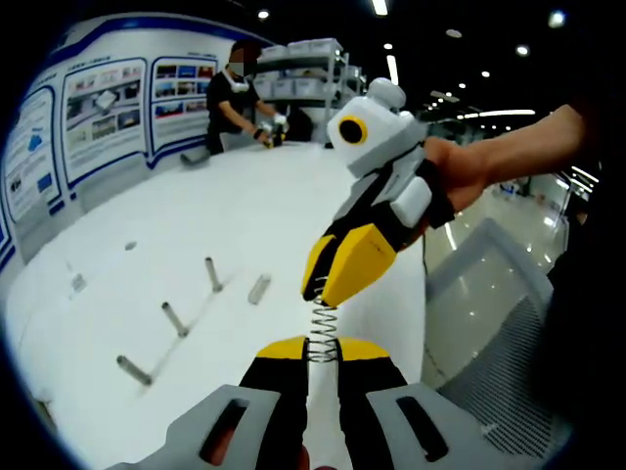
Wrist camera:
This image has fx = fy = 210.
- Which is farther from the spot the photo was taken from, point (x=310, y=201) or point (x=468, y=248)?
- point (x=310, y=201)
- Which is farther from the spot the photo was taken from, point (x=249, y=412) or point (x=218, y=315)?
- point (x=218, y=315)
- Which is farther from the spot the photo was taken from, point (x=351, y=143) or point (x=449, y=331)?
- point (x=449, y=331)
- Checking: how far is point (x=305, y=256) from my camera right now?
- 36.9 cm
- Based on this photo, what's the distance between point (x=449, y=331) and point (x=310, y=201)?
- 46.5 cm
